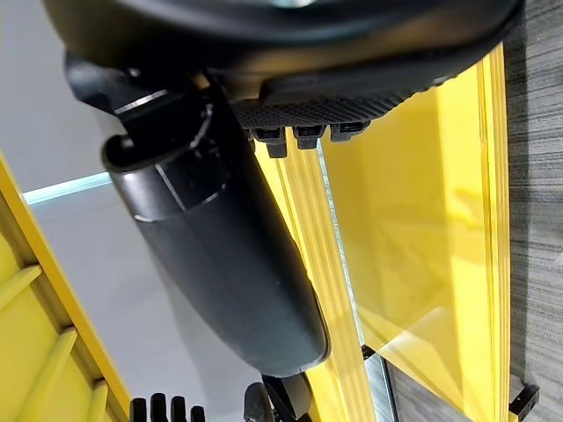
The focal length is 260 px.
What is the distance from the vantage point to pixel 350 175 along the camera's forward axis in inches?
29.88

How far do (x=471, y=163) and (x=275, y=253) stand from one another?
1.786ft

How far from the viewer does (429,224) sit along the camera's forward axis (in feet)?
1.953

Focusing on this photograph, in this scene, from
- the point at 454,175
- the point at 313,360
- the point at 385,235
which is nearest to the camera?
the point at 313,360

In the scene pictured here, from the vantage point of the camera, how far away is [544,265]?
1.994ft

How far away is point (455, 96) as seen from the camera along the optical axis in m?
0.465

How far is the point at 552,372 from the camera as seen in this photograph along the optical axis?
0.663m

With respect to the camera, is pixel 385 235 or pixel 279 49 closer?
pixel 279 49

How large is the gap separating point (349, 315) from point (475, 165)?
0.356 metres

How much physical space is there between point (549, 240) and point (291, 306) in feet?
2.550

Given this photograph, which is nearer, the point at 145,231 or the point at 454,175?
the point at 145,231

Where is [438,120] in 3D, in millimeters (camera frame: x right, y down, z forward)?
(299, -183, 503)

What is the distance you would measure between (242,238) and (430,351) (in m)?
0.867

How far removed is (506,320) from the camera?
0.552 m

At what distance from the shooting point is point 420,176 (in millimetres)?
572

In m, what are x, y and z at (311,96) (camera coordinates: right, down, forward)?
(0.007, -0.027, 0.060)

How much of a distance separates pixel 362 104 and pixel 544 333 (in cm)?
92.6

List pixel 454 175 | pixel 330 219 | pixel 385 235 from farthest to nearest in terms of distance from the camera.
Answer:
pixel 385 235, pixel 454 175, pixel 330 219

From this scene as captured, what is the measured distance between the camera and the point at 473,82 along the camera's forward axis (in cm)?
43.4

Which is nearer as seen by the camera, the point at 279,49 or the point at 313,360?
the point at 279,49

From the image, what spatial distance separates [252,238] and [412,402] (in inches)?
60.38

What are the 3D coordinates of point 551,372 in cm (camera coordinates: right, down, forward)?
(70.1, 40.0, 66.5)

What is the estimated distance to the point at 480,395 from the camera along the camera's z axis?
63.5cm
